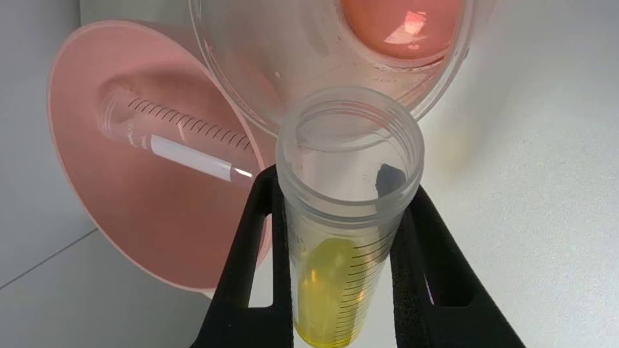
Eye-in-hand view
In this image, the depth of the empty graduated tube at column 175, row 141 is roughly 238 millimeters.
In this image, the spot at column 0, row 134 is behind the spot at column 348, row 319 by roughly 138 millimeters.
Checking the round pink bowl at column 148, row 236 against the spot at column 407, row 55, the one with less depth is the spot at column 407, row 55.
Looking through the camera, the spot at column 146, row 347 is about 618 millimeters away.
The spot at column 190, row 117 lies at roughly 243 millimeters from the camera.
